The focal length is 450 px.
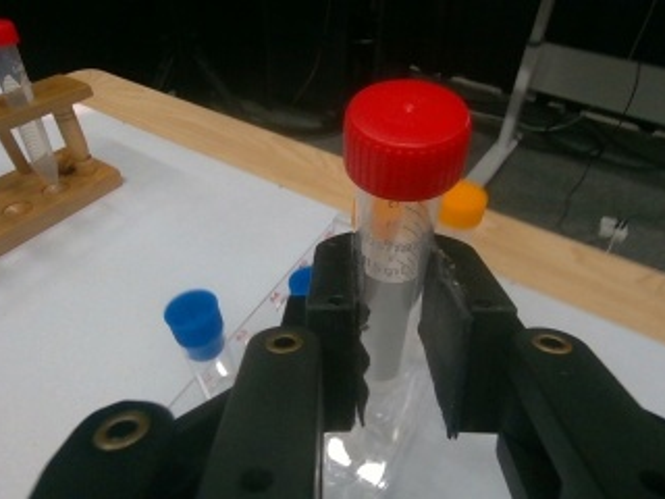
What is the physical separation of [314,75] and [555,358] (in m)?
1.588

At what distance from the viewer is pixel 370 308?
0.092 metres

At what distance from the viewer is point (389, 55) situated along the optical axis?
64.81 inches

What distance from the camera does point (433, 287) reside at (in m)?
0.090

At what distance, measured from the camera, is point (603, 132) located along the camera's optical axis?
176.5 cm

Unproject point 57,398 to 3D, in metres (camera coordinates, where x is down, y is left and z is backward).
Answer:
(0.079, 0.146, -0.242)

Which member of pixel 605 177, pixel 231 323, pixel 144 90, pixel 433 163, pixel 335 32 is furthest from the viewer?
pixel 605 177

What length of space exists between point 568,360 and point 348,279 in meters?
0.038

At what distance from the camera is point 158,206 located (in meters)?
0.364

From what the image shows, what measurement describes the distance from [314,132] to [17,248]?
1.422 m

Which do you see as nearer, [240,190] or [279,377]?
[279,377]

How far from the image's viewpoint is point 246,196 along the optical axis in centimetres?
37.7

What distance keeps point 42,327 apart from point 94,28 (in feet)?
4.487

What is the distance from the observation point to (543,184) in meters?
1.509

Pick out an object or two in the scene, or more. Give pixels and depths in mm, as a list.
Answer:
- red-capped tube (406,208): 66 mm

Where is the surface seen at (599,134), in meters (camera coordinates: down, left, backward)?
(-0.457, -1.059, -1.747)

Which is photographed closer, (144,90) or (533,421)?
(533,421)

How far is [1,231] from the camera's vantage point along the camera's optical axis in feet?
1.036
